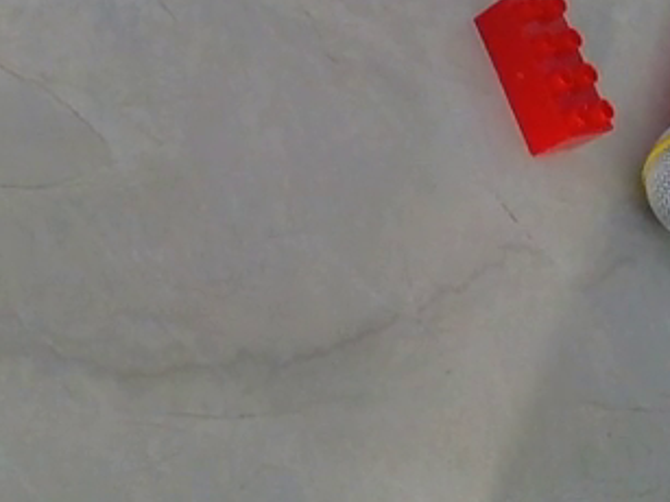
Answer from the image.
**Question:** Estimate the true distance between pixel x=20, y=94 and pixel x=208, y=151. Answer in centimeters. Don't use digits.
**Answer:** six centimetres

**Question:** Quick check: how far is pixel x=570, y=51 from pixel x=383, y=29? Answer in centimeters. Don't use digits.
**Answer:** eight centimetres

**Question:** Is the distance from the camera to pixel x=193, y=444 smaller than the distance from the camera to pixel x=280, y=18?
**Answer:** yes

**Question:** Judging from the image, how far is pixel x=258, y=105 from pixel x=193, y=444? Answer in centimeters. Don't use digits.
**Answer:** eleven centimetres

